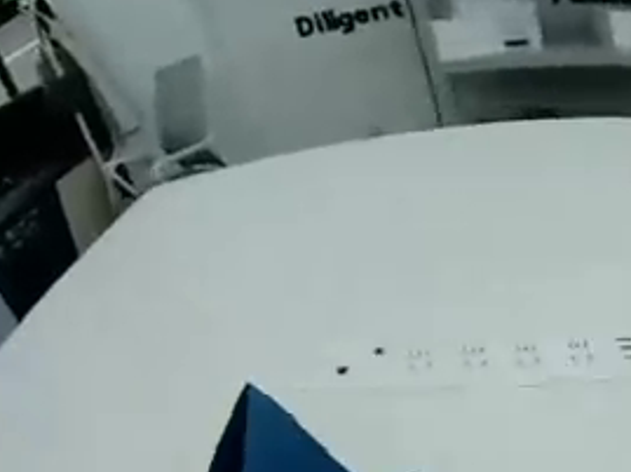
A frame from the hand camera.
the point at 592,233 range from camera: 46.5 centimeters
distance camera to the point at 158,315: 51.5 centimeters
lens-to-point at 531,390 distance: 30.9 centimeters
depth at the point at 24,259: 189.2 centimeters
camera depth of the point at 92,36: 211.5 centimeters
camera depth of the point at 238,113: 256.0 centimeters
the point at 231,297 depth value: 51.1 centimeters
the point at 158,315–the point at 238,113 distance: 218.4 centimeters
